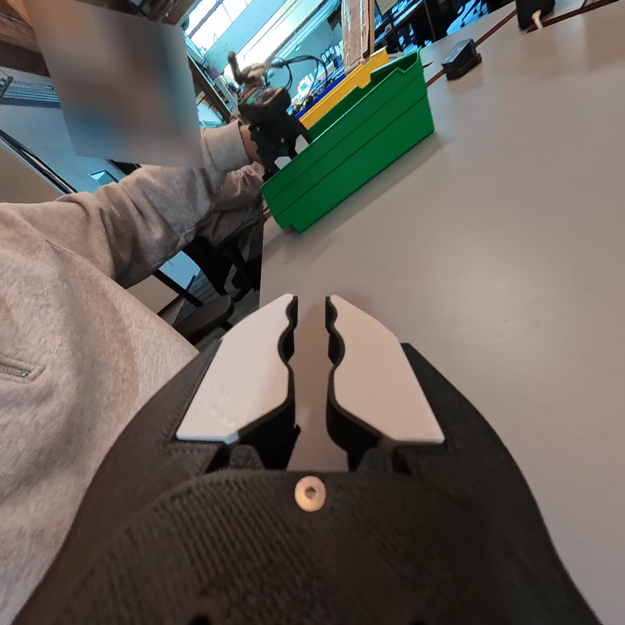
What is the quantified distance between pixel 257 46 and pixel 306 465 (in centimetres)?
698.7

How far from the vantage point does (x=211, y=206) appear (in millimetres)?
526

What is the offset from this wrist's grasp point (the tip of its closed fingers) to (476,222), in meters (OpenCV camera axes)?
(0.141, -0.070, 0.078)

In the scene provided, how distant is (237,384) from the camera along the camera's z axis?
0.256 ft

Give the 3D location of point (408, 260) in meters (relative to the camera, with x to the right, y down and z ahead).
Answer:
(0.090, -0.049, 0.247)

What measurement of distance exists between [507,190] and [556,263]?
0.336ft

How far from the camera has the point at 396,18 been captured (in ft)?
10.945

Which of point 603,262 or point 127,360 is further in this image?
point 127,360

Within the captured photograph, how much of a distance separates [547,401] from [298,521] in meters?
0.134

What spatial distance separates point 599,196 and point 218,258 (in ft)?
3.959

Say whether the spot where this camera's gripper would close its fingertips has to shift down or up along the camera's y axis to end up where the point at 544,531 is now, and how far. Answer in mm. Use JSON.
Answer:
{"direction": "down", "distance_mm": 48}

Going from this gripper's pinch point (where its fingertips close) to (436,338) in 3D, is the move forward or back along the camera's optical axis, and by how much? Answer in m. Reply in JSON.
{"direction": "forward", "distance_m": 0.031}

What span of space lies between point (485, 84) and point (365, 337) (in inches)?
20.94

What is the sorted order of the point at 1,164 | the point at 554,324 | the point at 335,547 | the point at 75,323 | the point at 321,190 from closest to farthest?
the point at 335,547, the point at 554,324, the point at 75,323, the point at 321,190, the point at 1,164

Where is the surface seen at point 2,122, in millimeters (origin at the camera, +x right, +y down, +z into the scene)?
(-3525, -2163, 2981)

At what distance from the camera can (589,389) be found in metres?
0.116

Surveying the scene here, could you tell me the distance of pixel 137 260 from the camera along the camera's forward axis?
1.580 ft

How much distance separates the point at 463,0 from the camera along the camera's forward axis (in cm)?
204.7

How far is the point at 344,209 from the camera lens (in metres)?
0.424

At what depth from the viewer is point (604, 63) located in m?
0.259

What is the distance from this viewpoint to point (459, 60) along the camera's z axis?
486 millimetres

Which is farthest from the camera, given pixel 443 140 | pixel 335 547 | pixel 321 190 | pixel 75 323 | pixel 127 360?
pixel 321 190

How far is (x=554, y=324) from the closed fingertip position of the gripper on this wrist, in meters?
0.131

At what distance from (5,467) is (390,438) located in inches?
10.70

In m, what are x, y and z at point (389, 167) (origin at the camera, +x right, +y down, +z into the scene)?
(0.125, -0.236, 0.425)

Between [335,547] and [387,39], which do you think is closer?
[335,547]

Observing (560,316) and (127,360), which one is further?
(127,360)
